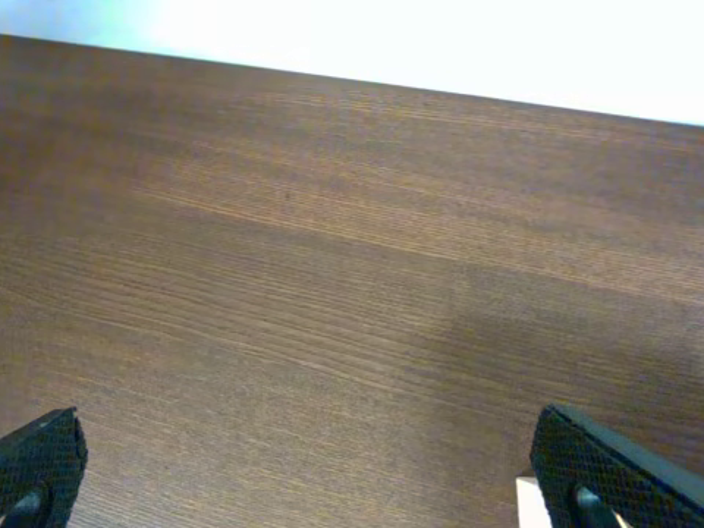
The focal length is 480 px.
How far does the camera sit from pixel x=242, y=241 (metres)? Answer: About 0.377 metres.
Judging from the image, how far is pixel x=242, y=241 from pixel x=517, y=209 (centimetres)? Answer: About 21.7 centimetres.
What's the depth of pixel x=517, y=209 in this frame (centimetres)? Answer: About 38.2 centimetres.
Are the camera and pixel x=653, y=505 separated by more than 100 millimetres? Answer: Nope.
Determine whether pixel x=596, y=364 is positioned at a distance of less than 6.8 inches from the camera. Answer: Nope.
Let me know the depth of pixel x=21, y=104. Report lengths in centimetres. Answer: About 42.8 centimetres.
